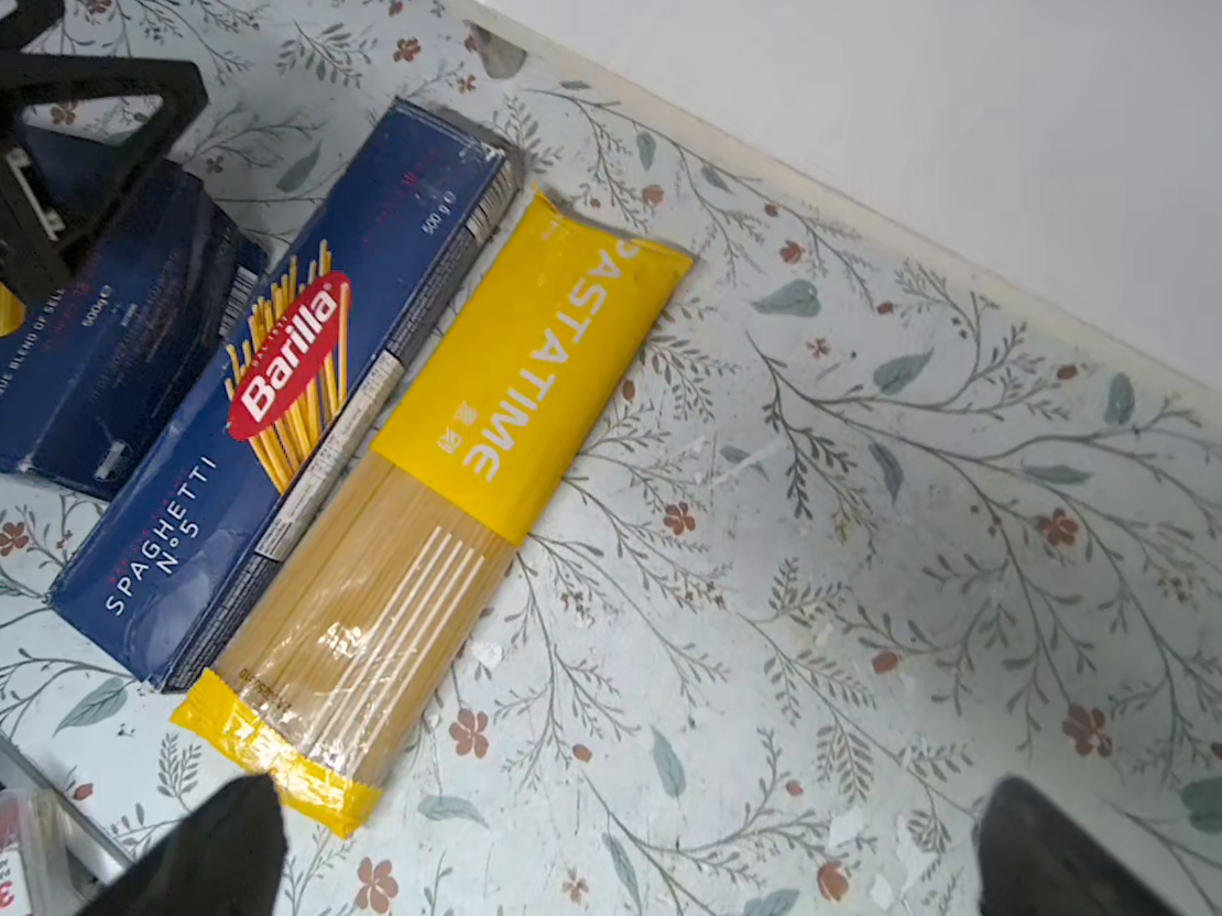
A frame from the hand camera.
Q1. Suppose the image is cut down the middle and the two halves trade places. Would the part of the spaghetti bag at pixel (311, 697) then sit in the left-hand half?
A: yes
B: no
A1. B

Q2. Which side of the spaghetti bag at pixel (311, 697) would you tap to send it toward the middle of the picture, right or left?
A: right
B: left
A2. B

